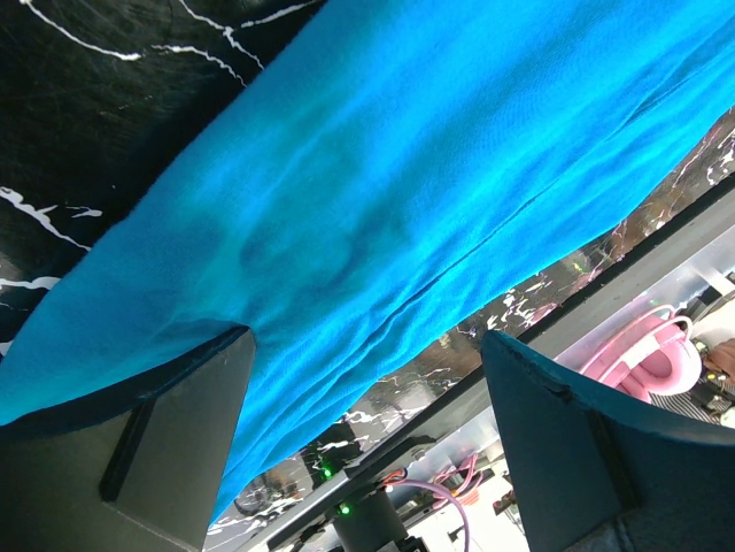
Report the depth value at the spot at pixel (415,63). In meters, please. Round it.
0.10
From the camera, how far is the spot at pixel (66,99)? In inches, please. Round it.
3
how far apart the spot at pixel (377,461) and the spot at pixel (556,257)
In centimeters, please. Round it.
32
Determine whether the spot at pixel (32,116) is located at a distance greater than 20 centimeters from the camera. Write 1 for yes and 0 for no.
0
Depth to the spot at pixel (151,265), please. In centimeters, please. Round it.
10
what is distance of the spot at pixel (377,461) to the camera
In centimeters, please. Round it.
44
